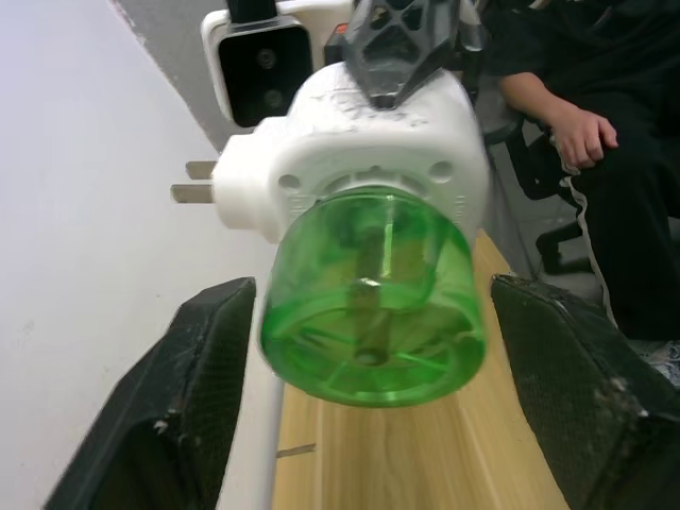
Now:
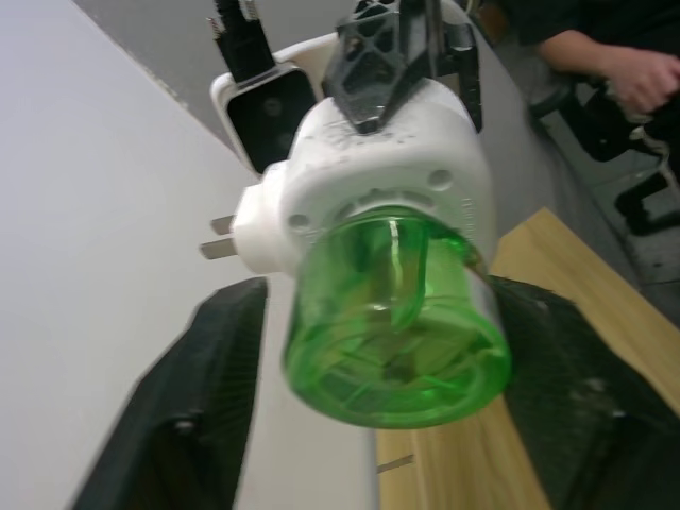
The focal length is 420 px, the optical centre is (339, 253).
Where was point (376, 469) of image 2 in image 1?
[276, 454]
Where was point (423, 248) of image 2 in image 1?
moved
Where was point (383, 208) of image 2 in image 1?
moved
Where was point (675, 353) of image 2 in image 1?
hidden
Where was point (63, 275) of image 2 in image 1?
out of view
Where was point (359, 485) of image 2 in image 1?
[255, 466]
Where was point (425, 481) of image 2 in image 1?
[323, 471]
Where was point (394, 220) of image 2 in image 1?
moved
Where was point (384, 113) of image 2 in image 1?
moved
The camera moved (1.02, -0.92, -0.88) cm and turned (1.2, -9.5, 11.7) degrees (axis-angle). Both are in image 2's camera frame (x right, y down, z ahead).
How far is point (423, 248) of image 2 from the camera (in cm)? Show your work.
Same point in image 1: it moved, so can't triangulate
Estimated depth ≈ 8.4 cm
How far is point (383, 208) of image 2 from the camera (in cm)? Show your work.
Same point in image 1: it moved, so can't triangulate
Estimated depth ≈ 9.1 cm
